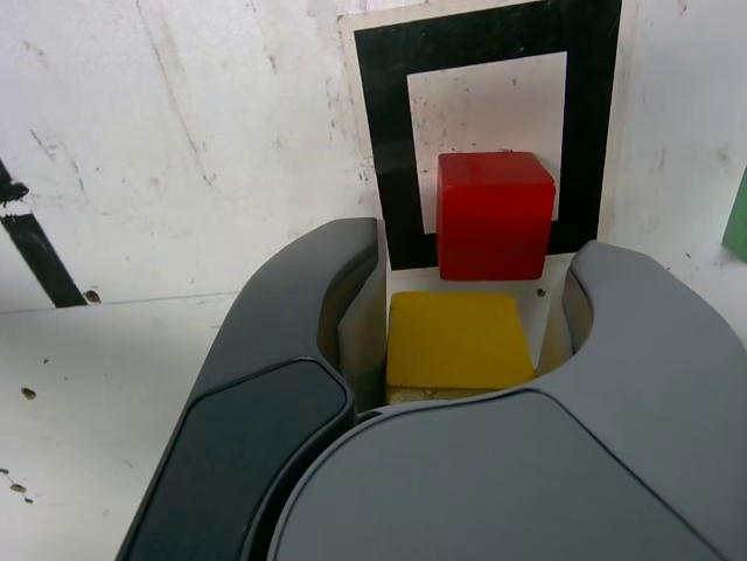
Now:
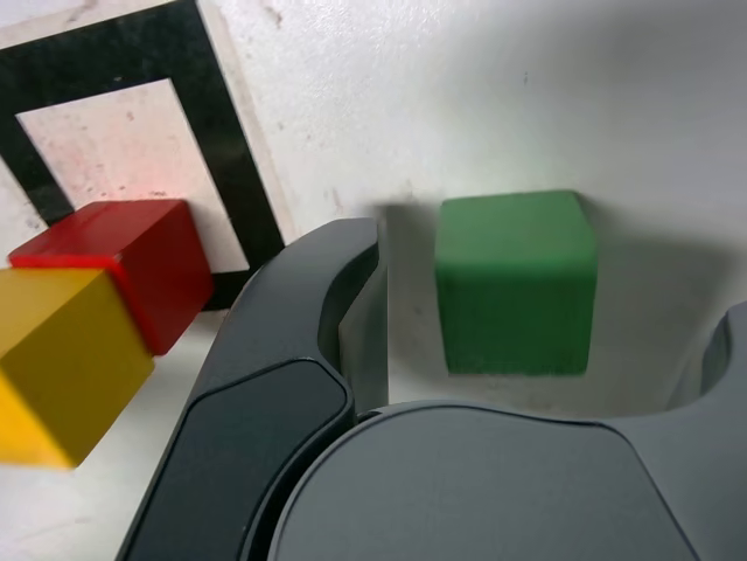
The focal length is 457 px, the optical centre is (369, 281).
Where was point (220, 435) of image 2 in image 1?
on the gripper
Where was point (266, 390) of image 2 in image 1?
on the gripper
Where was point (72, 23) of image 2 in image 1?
[505, 2]
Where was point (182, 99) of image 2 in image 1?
[568, 70]
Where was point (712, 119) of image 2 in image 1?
out of view
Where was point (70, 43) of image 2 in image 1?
[494, 19]
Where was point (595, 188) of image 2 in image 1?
out of view
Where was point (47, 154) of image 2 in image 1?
[415, 112]
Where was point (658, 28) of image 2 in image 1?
out of view
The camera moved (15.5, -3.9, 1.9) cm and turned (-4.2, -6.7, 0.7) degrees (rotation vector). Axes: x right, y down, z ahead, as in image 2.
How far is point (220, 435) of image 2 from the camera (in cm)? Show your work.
In image 1: it moves with the camera, so can't triangulate
Estimated depth ≈ 6.7 cm
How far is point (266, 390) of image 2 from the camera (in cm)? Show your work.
In image 1: it moves with the camera, so can't triangulate
Estimated depth ≈ 7.2 cm
